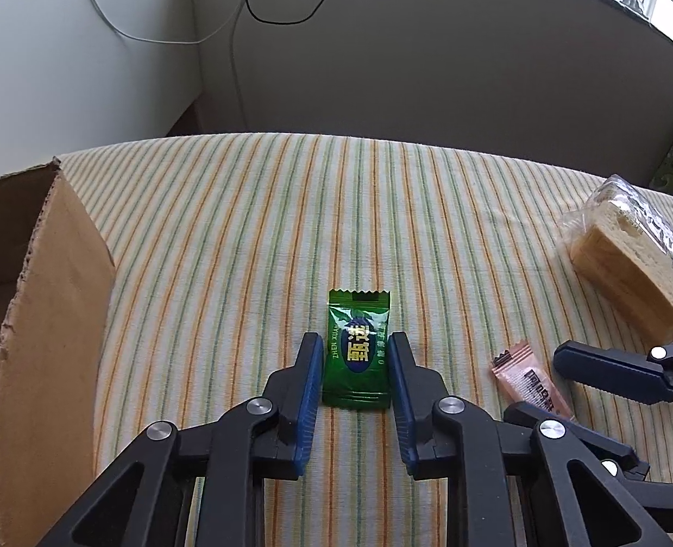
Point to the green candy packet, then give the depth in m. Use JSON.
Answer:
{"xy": [356, 358], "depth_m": 0.117}

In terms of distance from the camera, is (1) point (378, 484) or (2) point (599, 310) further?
(2) point (599, 310)

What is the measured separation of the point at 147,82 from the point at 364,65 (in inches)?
13.80

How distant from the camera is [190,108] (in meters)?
0.545

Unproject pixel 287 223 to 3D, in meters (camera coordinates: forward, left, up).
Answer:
(0.163, 0.025, 0.025)

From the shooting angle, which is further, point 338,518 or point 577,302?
point 577,302

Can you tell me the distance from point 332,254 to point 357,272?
0.015 m

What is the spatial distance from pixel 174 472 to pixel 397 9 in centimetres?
58.8

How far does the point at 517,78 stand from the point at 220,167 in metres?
0.559

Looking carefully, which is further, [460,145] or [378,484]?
[460,145]

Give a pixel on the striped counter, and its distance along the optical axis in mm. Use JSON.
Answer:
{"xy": [253, 233], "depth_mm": 159}

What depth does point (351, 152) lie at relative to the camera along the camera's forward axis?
19.8 cm

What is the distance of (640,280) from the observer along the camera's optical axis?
0.384 ft

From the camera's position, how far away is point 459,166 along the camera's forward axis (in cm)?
19.7

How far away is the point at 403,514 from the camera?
0.091 m

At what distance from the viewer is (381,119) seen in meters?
0.565

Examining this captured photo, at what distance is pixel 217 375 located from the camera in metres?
0.119

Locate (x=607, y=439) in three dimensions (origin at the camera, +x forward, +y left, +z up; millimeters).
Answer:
(70, -84, -55)

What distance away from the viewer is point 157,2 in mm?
305

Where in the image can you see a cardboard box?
(52, 309)
